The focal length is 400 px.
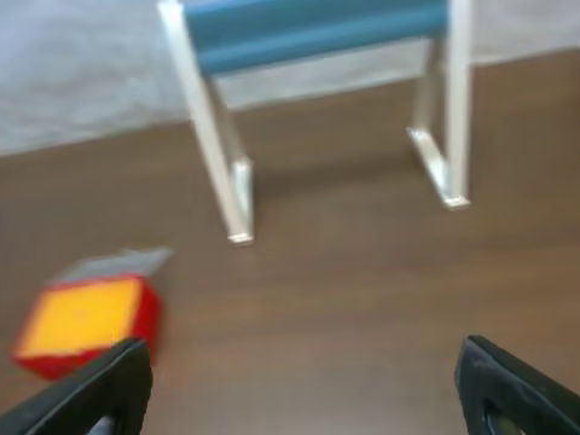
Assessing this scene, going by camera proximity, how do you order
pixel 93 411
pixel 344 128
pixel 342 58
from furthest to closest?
pixel 342 58
pixel 344 128
pixel 93 411

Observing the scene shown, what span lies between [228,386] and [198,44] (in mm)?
346

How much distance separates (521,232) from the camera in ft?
1.508

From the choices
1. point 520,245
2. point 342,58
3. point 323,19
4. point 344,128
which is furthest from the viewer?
point 342,58

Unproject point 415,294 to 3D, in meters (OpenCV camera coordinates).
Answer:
(0.139, 0.085, 0.432)

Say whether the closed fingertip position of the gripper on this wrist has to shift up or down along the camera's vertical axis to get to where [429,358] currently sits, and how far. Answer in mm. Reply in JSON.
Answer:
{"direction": "down", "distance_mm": 103}

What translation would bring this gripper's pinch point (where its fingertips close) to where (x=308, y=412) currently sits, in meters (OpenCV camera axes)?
(0.015, 0.150, 0.275)

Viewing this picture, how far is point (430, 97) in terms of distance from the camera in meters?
0.533

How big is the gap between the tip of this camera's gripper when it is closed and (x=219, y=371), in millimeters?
352

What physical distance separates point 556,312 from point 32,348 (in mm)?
532

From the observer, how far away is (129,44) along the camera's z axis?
2.196 ft

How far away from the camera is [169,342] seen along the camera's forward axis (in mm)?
449

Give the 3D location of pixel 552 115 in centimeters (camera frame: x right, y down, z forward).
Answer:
(40.2, -15.6, 59.0)

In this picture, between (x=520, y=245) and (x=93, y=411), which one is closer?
(x=93, y=411)

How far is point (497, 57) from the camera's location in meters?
0.718

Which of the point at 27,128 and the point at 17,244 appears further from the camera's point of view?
the point at 27,128

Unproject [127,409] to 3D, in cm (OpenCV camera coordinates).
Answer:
(-3.5, 4.1, 8.5)

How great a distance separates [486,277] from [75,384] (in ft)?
1.448

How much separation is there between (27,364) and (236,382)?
21.3 centimetres

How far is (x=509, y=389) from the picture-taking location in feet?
0.240

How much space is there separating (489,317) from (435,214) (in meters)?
0.150

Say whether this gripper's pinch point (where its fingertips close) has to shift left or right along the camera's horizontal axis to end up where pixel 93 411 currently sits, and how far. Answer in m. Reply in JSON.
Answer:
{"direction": "left", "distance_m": 0.039}

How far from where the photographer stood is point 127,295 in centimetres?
43.2

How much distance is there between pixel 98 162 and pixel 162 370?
1.459ft

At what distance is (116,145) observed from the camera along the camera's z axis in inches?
29.43

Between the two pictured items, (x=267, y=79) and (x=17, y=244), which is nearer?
(x=17, y=244)

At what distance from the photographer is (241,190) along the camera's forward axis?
22.85 inches
